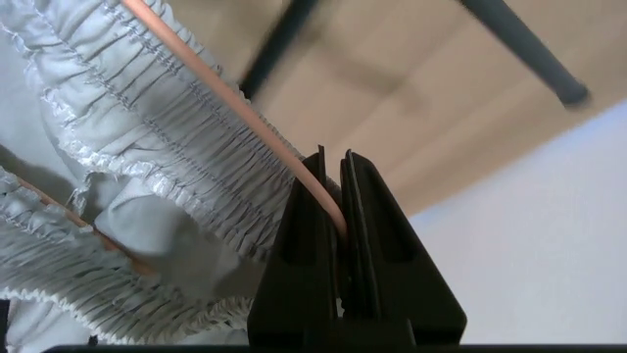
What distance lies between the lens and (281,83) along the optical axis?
1.979 feet

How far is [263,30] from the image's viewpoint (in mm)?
493
